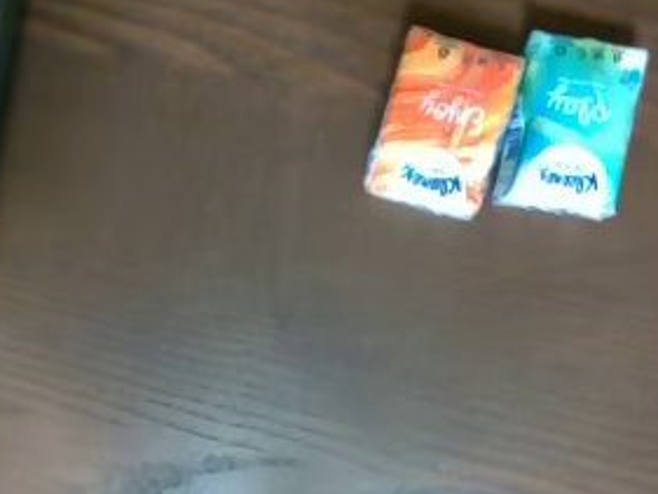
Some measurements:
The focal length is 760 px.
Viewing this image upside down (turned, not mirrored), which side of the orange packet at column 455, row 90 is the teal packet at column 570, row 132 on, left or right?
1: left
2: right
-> 1: left
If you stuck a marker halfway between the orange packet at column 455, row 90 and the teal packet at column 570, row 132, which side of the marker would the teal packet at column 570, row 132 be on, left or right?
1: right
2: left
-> 1: right
